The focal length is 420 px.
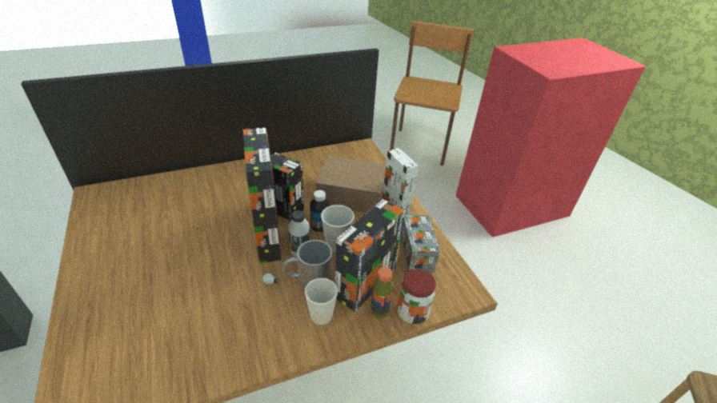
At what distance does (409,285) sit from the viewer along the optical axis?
890 millimetres

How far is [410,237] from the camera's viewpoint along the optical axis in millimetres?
1048

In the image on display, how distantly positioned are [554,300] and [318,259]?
161.9 centimetres

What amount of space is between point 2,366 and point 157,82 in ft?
4.883

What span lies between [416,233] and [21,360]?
182.3 cm

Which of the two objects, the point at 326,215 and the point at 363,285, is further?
the point at 326,215

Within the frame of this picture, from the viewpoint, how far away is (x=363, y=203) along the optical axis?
120.6cm

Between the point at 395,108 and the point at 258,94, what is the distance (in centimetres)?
168.6

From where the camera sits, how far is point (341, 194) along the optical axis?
120.1cm

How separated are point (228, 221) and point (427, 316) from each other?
60.2 centimetres

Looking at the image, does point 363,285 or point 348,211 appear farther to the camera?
point 348,211

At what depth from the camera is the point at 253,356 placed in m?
0.867

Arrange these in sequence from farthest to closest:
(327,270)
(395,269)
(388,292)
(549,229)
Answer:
(549,229)
(395,269)
(327,270)
(388,292)

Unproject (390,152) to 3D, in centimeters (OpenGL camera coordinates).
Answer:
(8.8, 13.3, -113.2)

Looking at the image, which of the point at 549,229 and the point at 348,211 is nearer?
the point at 348,211

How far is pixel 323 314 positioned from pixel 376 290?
12.5cm

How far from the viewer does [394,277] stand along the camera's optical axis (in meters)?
1.048

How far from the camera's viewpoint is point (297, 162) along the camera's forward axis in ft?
3.657

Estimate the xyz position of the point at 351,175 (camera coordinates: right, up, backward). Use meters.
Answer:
(-0.020, 0.076, -1.227)

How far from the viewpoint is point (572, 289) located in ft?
7.284

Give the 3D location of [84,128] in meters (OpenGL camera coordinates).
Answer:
(-0.767, 0.205, -1.173)

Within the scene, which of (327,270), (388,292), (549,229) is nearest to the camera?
(388,292)

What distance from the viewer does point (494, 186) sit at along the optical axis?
2.373 metres
